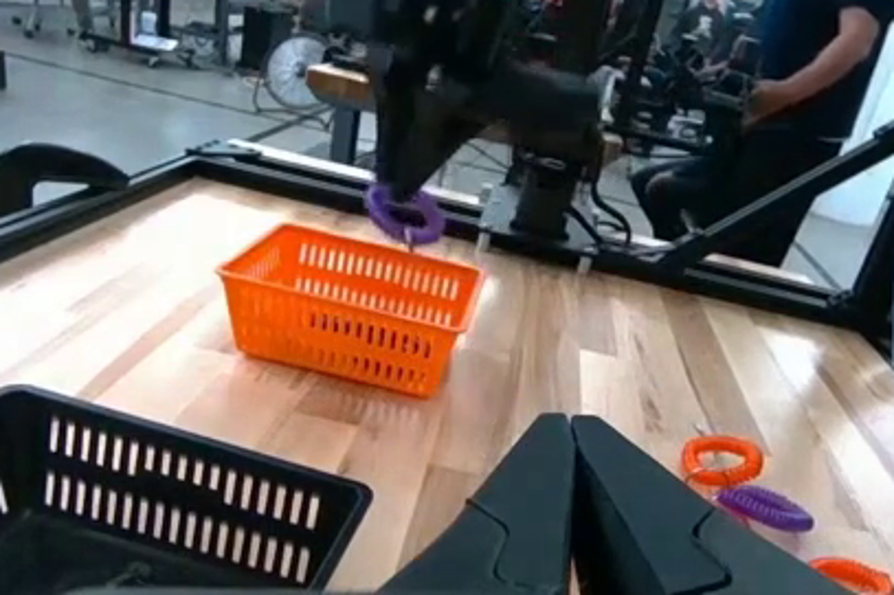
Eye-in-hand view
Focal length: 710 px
- Tell me which is closer to the gripper's fingertips, the purple spring keychain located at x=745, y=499 or the black basket located at x=53, y=497.
- the black basket
- Quick one: is the orange basket located at x=350, y=308 right or left of the gripper in the frame?
- left
- Would the fingertips overshoot the level of the orange basket located at x=350, y=308 were the gripper moved 17 centimetres forward along its axis?
- no
- To land on the black basket located at x=53, y=497, should the orange basket located at x=350, y=308 move up or down on screen?
- down
